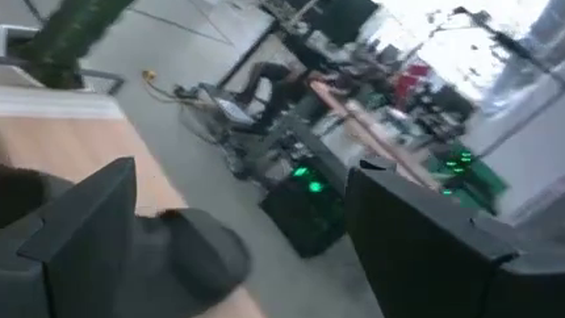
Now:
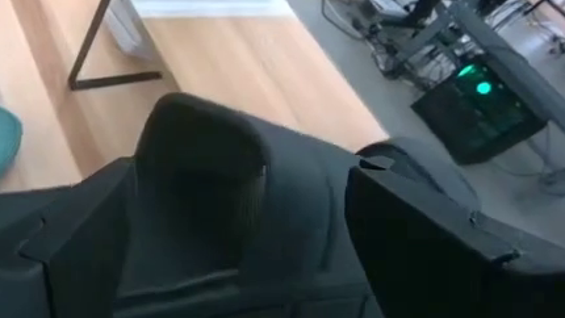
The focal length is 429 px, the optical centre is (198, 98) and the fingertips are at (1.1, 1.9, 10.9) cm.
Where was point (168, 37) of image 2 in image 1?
[13, 132]
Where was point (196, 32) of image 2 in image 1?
[38, 130]
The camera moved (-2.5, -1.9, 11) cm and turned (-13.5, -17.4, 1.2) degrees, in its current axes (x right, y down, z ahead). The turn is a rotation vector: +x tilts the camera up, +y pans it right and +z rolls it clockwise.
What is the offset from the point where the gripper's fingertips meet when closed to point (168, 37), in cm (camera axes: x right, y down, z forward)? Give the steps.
In image 1: (13, 132)
Lens distortion: small, but the point shifts too little to triangulate reliably
Estimated depth ≈ 33.5 cm
Right of the camera = (x − centre x) × depth ÷ focal length = (168 − 198) × 33.5 ÷ 429 = -2.3 cm
Down from the camera = (y − centre y) × depth ÷ focal length = (37 − 98) × 33.5 ÷ 429 = -4.8 cm
From the fingertips = (right, down, depth) − fingertips = (-2.3, -4.8, 33.5) − (1.1, 1.9, 10.9) = (-3.4, -6.7, 22.6) cm
Would closing now pinch that exact spot? no
